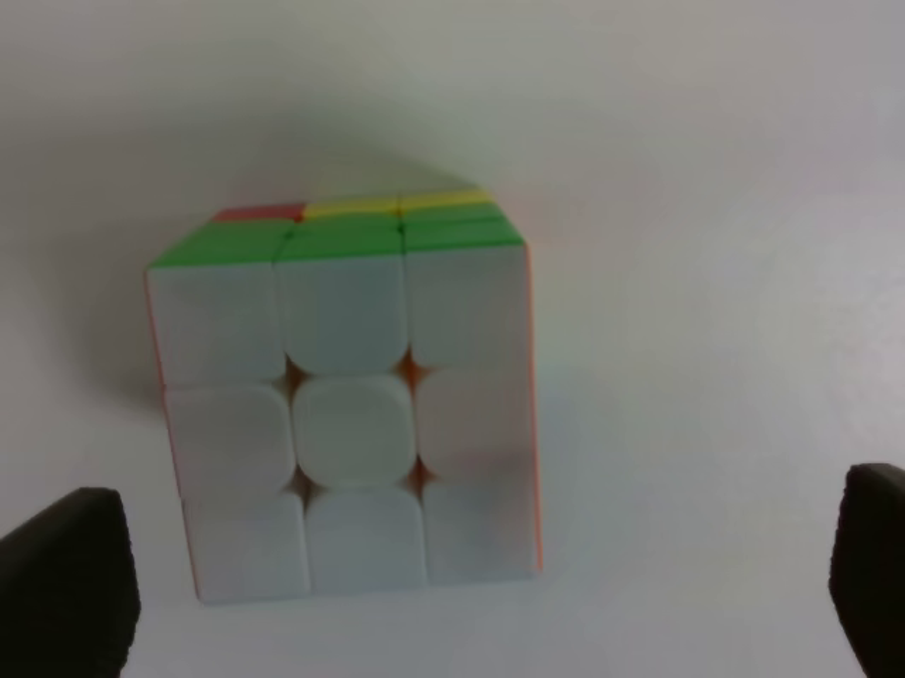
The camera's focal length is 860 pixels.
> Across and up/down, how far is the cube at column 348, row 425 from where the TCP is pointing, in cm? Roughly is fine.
2 cm to the left, 1 cm up
